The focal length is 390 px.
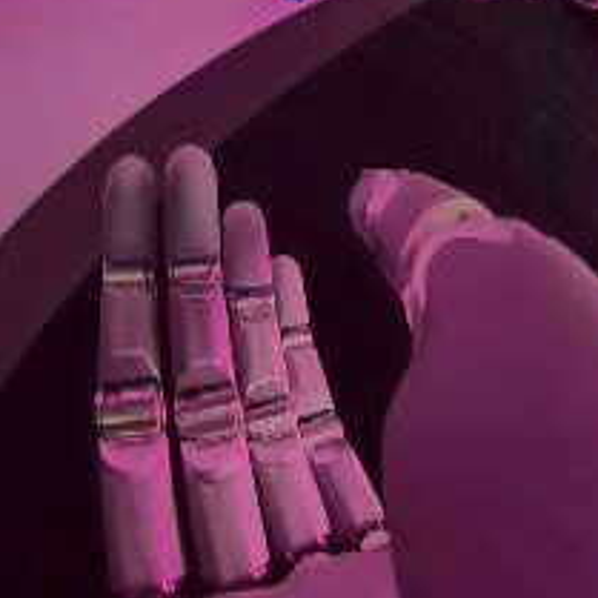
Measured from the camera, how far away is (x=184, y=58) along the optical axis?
23.6cm

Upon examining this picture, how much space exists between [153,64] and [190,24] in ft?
0.099

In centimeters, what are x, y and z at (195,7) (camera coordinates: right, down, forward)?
(-6.9, -13.9, 21.1)

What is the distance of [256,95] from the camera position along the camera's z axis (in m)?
0.371

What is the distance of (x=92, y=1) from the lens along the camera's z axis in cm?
14.9

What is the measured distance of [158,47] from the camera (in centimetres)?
20.9

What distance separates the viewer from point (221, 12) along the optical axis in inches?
9.22

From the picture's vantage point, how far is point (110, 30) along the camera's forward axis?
0.170 m

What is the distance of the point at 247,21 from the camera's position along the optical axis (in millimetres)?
263

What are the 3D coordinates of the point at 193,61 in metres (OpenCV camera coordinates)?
(-0.077, -0.127, 0.245)

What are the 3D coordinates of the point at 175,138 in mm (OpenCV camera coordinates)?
(-102, -102, 301)

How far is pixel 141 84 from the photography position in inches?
8.61

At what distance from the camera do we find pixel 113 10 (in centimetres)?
16.3
